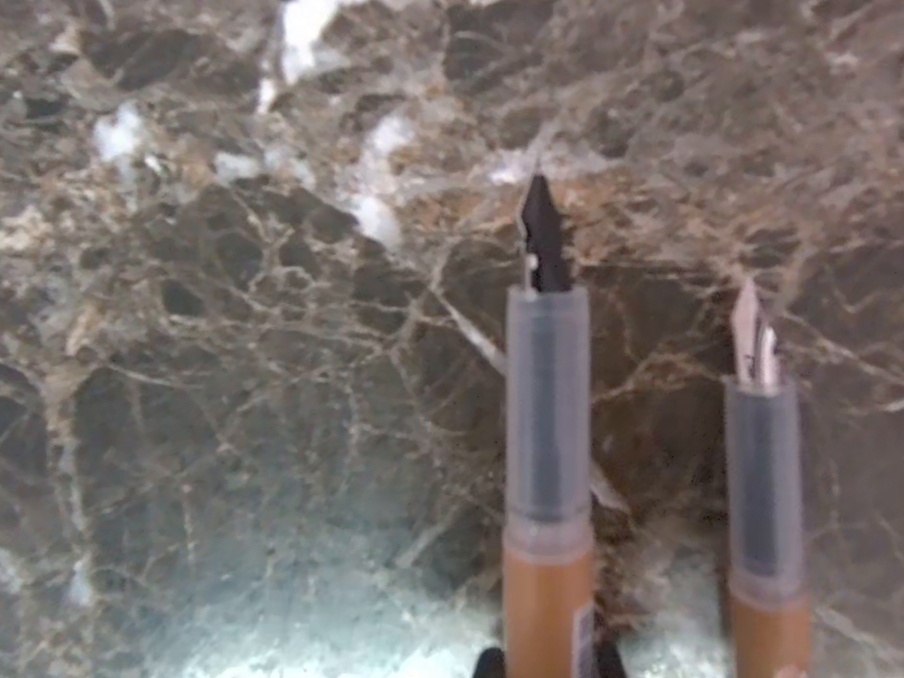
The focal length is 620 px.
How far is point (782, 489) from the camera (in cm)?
9.1
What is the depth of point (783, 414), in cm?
9.0
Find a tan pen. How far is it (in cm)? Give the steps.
Pixel: (769, 595)
Opposite edges: (731, 555), (804, 551)
Apparent size = sqrt((804 - 731)^2 + (555 - 551)^2) = 73 px
Real size: about 1.0 cm
Depth = focal length * real size / apparent size = 620 * 1.0 / 73 = 8.5 cm
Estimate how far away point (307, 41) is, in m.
0.098
